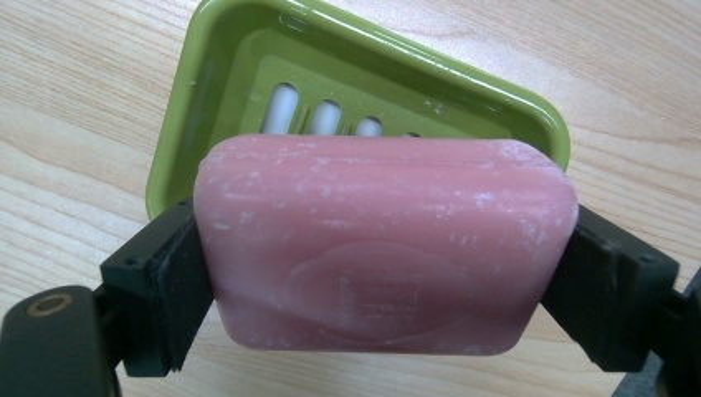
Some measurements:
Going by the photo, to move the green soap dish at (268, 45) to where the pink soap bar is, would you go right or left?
right
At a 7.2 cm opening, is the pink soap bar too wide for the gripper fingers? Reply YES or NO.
NO
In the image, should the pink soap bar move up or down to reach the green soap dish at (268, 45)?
up
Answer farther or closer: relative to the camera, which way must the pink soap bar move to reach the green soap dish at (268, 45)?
farther
